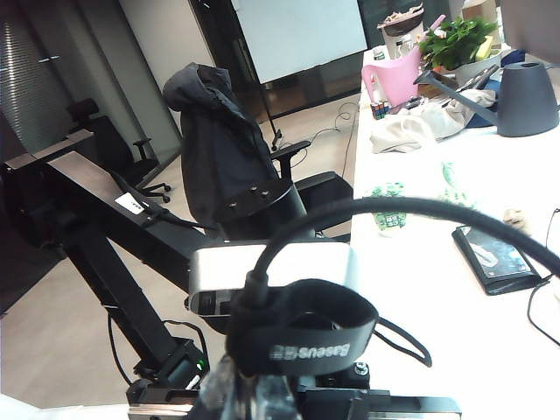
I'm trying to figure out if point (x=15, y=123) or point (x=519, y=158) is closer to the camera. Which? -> point (x=519, y=158)
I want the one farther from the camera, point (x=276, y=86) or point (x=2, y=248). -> point (x=276, y=86)
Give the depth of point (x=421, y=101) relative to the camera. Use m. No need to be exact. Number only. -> 1.4
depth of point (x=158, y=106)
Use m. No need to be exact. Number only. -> 5.4
